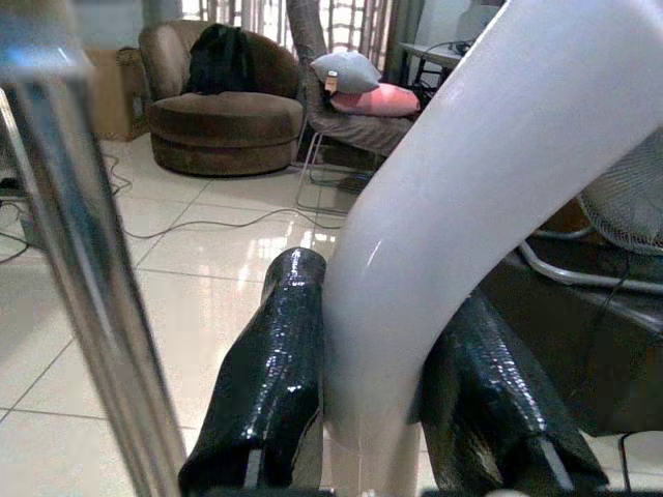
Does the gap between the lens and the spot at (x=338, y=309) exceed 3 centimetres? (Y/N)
Y.
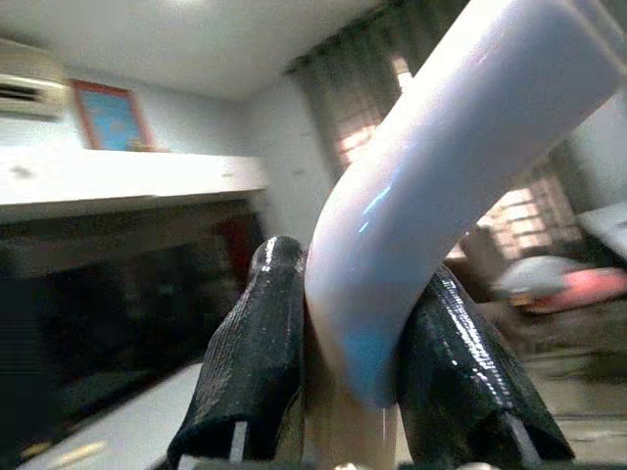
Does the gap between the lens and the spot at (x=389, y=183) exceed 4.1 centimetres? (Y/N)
Y.
